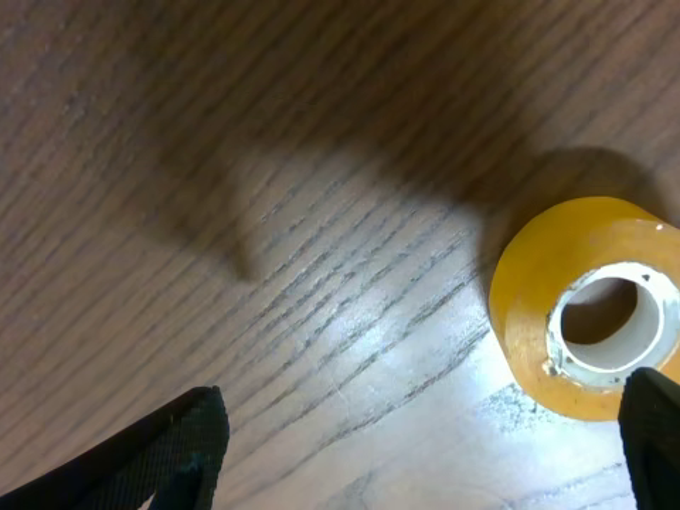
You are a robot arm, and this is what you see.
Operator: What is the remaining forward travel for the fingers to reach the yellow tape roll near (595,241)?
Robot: 0.9 inches forward.
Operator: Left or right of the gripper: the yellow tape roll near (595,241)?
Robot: That's right.
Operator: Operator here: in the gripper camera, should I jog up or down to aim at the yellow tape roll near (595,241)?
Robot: Up.
